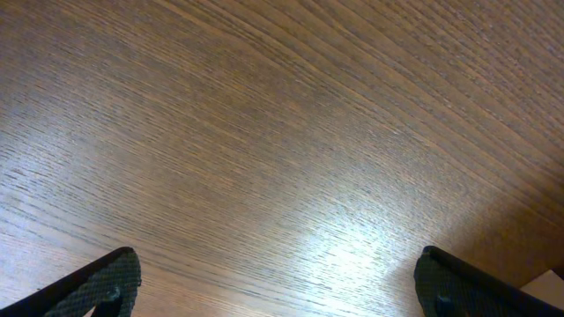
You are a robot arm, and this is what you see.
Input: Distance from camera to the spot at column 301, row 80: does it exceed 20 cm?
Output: no
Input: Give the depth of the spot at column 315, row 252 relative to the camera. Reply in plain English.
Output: It's about 20.5 cm away.
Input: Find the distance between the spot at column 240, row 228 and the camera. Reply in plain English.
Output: Around 19.1 cm.
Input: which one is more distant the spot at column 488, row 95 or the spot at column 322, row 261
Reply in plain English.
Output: It would be the spot at column 322, row 261.
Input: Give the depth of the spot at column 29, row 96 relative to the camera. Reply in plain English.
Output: Maybe 14.5 cm.
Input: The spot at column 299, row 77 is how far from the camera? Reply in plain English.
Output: It's about 14.8 cm away.
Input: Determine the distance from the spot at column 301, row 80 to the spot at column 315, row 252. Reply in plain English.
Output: That's roughly 12.2 cm.
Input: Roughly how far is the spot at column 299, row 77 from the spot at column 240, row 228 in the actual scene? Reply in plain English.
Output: I get 10.5 cm.
